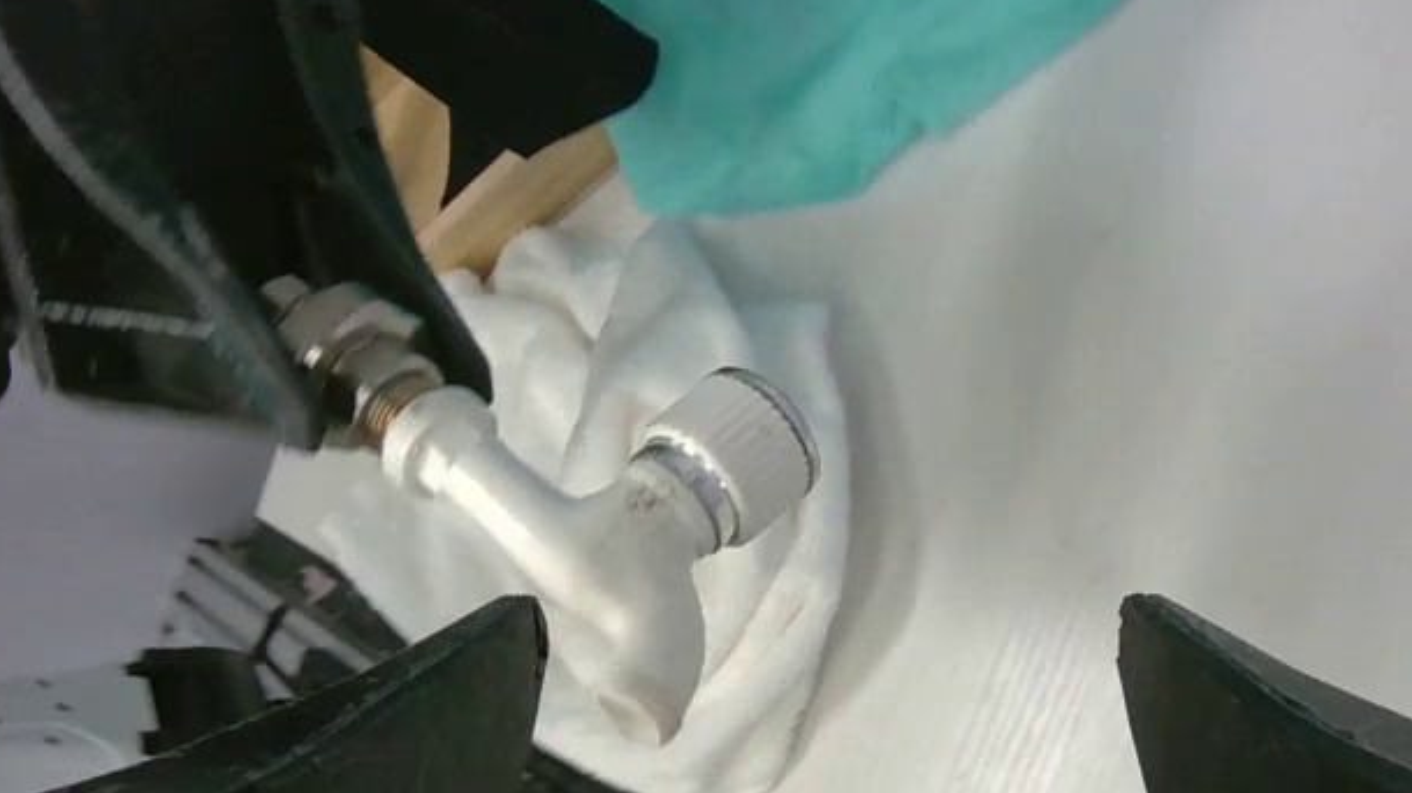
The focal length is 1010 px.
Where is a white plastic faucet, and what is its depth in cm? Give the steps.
Location: (606, 550)
Opposite edges: (532, 576), (755, 377)
Size in the image = sqrt((755 - 532)^2 + (576 - 377)^2) = 299 px
Actual size: about 6.8 cm
Distance = focal length * actual size / size in the image = 1010 * 6.8 / 299 = 23.0 cm
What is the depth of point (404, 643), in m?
0.663
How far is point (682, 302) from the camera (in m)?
0.467
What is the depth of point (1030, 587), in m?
0.425
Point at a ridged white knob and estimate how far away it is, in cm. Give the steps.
Location: (736, 427)
Opposite edges: (694, 390), (787, 511)
Size in the image = sqrt((787 - 694)^2 + (511 - 390)^2) = 153 px
Actual size: about 3.5 cm
Distance = focal length * actual size / size in the image = 1010 * 3.5 / 153 = 23.1 cm
